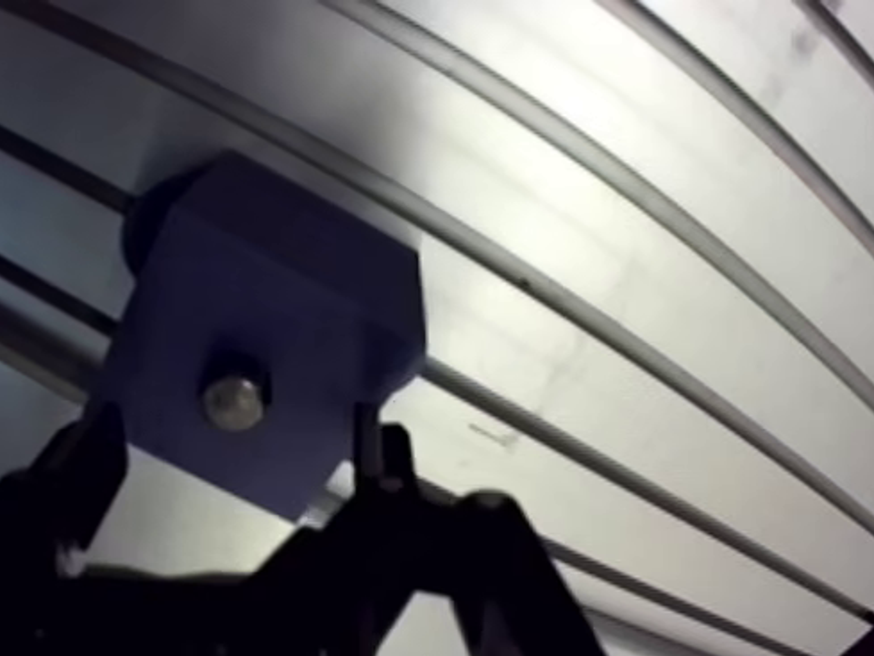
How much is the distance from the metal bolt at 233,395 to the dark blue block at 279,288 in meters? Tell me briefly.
Between the metal bolt at 233,395 and the dark blue block at 279,288, the distance is 0.030m.

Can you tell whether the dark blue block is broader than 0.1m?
no

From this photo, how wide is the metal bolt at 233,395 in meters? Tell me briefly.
The real width of the metal bolt at 233,395 is roughly 0.016m.

